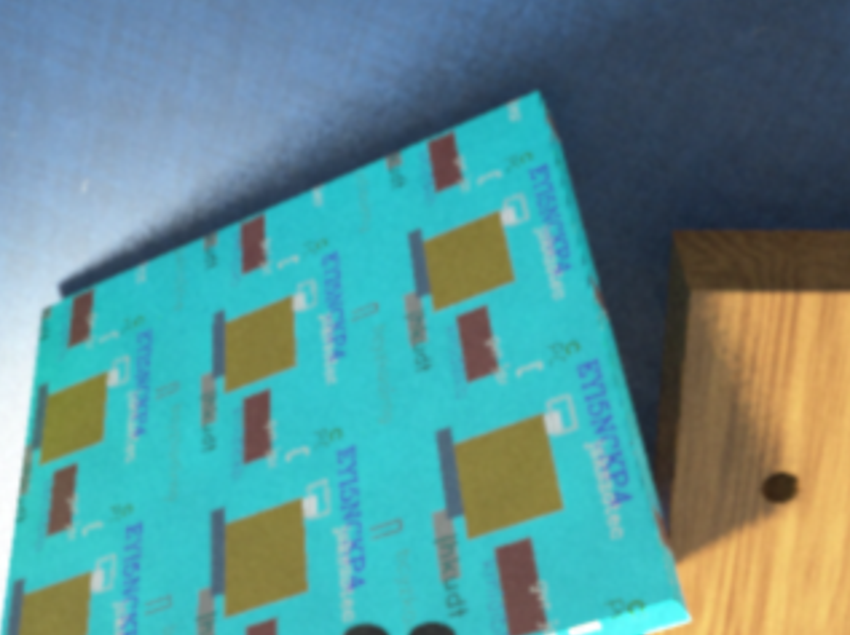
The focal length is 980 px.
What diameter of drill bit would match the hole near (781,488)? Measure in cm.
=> 1.1
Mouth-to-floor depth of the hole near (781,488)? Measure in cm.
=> 1.1
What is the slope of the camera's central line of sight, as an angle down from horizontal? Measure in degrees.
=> 62
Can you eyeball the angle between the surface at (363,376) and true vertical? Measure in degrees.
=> 29
